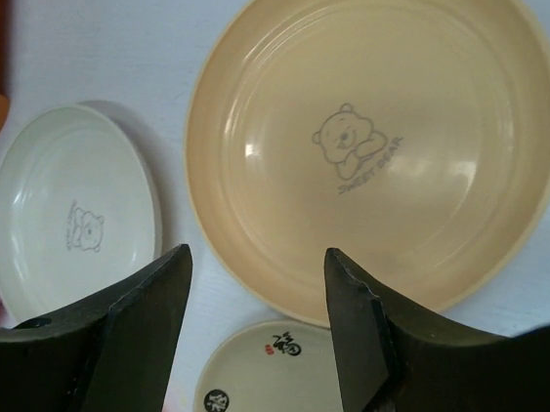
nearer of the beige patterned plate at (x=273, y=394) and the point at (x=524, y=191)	the point at (x=524, y=191)
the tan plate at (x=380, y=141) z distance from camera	21 cm
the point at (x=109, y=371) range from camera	8 cm
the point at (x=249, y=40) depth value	24 cm
